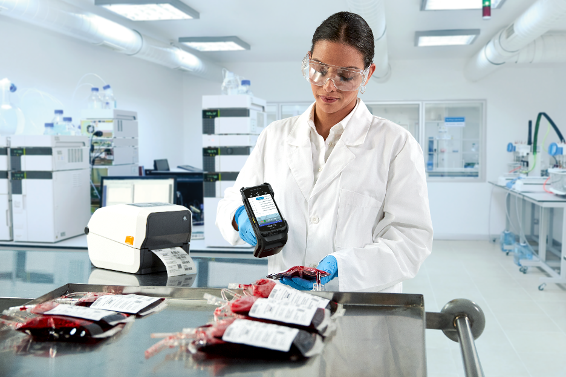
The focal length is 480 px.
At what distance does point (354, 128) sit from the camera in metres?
1.44

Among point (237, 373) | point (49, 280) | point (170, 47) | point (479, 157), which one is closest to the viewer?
point (237, 373)

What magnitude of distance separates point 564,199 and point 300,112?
4.00 meters

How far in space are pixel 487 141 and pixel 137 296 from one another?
275 inches

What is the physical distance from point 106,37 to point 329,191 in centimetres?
381

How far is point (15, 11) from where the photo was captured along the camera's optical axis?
3461 millimetres

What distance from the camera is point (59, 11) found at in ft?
12.6

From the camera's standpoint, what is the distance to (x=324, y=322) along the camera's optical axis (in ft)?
2.87

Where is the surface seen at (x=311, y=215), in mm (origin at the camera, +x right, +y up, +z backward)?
(85, -79, -1428)

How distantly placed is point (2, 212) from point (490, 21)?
4.99 meters

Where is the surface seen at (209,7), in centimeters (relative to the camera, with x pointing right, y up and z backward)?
(-72, 178, -475)

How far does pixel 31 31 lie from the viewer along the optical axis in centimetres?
465

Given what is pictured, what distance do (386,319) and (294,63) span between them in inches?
279

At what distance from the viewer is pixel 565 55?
18.5ft

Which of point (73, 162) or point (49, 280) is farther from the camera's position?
point (73, 162)

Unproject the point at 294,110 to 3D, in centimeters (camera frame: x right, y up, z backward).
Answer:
(18, 124, -771)

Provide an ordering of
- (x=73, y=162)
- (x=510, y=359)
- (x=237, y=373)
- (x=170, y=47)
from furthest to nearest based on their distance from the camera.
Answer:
(x=170, y=47), (x=73, y=162), (x=510, y=359), (x=237, y=373)

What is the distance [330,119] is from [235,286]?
66 cm

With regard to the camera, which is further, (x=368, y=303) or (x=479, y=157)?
(x=479, y=157)

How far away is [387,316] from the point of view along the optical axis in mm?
966

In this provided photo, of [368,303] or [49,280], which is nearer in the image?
[368,303]

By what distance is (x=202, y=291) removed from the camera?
1.10 metres

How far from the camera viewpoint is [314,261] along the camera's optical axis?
1.42 metres
